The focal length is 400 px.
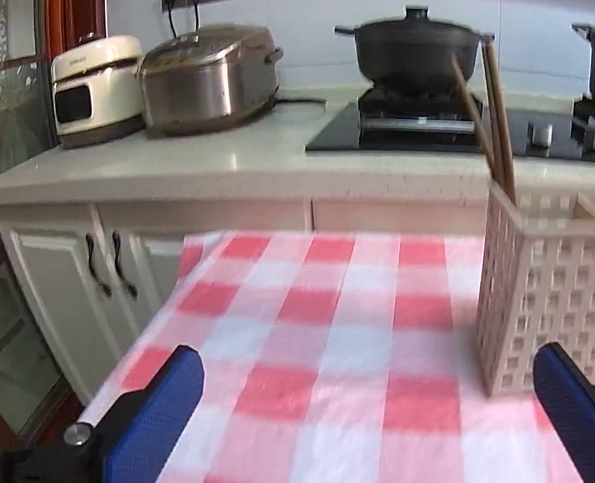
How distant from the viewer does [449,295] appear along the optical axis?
38.9cm

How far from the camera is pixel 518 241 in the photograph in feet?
0.66

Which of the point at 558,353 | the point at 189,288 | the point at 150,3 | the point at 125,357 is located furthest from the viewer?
the point at 150,3

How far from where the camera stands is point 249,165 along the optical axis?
533mm

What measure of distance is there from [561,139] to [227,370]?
2.020 feet

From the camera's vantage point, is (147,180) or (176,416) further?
(147,180)

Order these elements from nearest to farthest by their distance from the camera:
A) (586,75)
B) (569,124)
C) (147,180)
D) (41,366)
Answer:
(147,180)
(569,124)
(586,75)
(41,366)

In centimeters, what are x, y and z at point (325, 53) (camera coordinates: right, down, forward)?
(5.9, -49.1, 97.3)

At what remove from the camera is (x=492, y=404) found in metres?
0.26

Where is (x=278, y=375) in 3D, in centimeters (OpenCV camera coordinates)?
(-1.8, 11.0, 31.8)

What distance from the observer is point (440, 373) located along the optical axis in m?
0.29

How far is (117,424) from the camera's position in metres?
0.08

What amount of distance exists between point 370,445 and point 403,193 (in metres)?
0.31

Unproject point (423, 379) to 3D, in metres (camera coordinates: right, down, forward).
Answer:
(0.097, 0.110, 0.293)

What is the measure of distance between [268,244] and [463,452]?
0.37 metres

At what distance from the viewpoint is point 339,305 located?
39.7 centimetres

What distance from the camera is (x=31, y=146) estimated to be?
1127mm

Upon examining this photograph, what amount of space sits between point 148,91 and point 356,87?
0.54 meters

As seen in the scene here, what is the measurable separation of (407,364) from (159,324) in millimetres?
250

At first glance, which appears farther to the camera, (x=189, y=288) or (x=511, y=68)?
(x=511, y=68)

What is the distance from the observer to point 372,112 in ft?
2.15

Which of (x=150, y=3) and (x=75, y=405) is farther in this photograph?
(x=75, y=405)

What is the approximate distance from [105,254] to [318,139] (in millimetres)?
424
